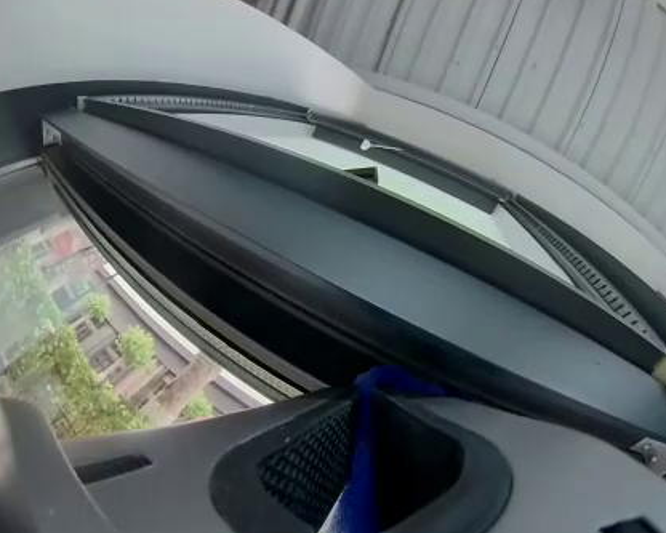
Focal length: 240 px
What's the z-distance of the spot at [564, 317] from the camera? Answer in a sentence.
It's 0.104 m away.
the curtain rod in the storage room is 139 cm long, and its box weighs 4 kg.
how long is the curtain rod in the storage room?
the curtain rod is 139 cm long.
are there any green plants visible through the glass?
yes, there are green trees or bushes outside.
What's the camera's distance to the frame bar at pixel [386, 282]? Tell me briefly.
Estimated at 0.107 m.
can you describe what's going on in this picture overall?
it's a tilted, wide-angle view of a dark window frame, with the window opened outward or tilted. greenery and buildings show through the glass on the left, and pale ribbed panels fill the upper right. a grey gripper-like part with a strip of blue material sits along the bottom.
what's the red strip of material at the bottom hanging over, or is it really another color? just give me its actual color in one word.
blue
